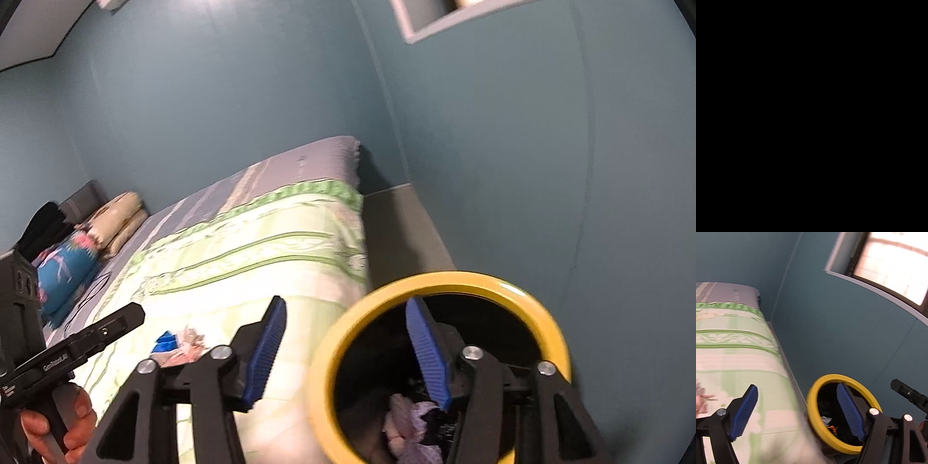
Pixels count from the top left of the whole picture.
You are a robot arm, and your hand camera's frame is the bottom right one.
Is the green quilt at x=701, y=356 farther from the camera than the spot at x=783, y=260? no
Depth of the spot at x=741, y=313 from the viewer in inches? 21.5
The spot at x=872, y=423 and the spot at x=833, y=307: how much farther off is the second one in inches? 26.6
Do you think the spot at x=830, y=452 or the spot at x=752, y=399 is closer to the camera? spot at x=752, y=399
Give me the depth of the spot at x=810, y=451. Measure in inches. 8.6
